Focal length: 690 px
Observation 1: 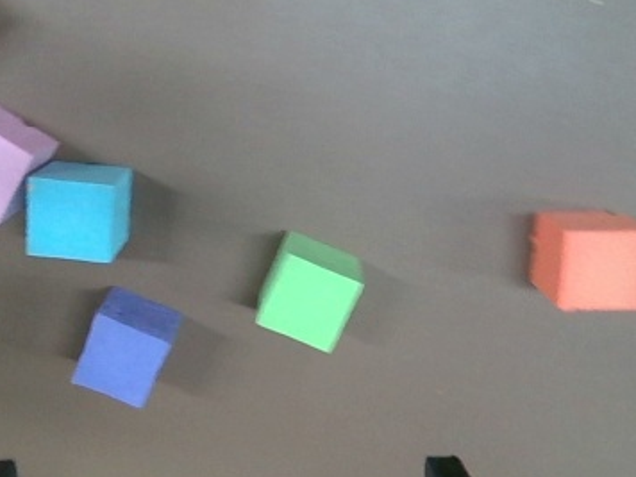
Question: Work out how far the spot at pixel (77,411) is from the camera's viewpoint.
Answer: 58.9 cm

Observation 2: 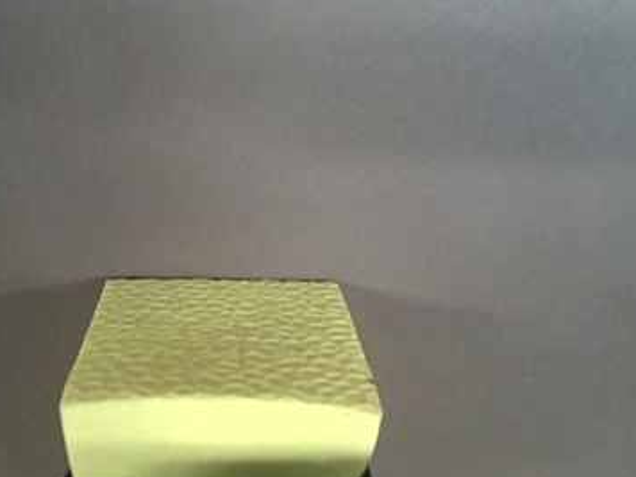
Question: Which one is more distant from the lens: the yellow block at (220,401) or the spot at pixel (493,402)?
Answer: the spot at pixel (493,402)

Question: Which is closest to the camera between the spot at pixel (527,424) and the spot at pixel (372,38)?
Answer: the spot at pixel (372,38)

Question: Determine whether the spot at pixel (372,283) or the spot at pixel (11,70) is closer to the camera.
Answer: the spot at pixel (11,70)

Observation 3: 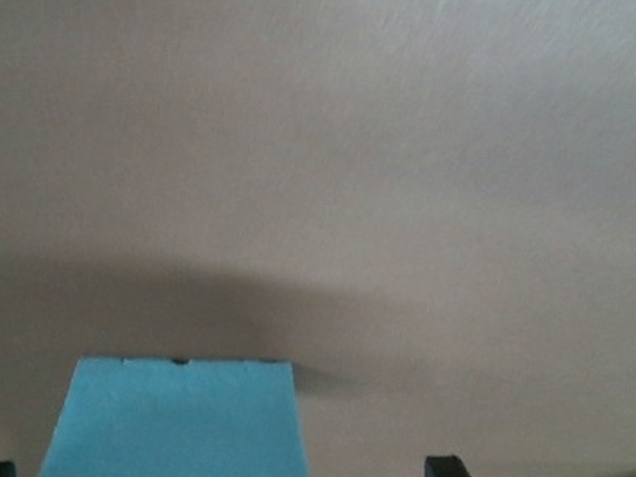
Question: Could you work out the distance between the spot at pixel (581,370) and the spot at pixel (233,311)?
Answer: 10.7 cm

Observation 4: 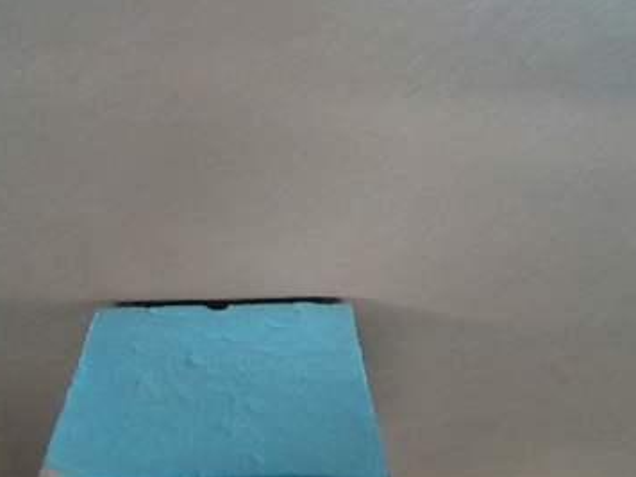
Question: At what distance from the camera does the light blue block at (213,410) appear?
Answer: 13.4 cm

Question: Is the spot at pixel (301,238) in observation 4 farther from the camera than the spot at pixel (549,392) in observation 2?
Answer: no

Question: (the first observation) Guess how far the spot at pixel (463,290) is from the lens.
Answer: 56.6 cm

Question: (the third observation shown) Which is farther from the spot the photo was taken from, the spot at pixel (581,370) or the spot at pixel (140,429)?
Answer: the spot at pixel (581,370)

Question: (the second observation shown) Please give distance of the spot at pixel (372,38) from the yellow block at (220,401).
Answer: 9.2 cm

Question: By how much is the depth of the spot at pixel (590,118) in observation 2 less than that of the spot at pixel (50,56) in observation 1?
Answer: 32.6 cm

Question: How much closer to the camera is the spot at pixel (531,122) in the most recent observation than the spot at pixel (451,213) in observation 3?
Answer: 3.2 cm

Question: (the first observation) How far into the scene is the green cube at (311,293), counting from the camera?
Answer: 50.0 cm

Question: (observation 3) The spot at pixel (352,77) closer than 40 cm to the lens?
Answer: yes

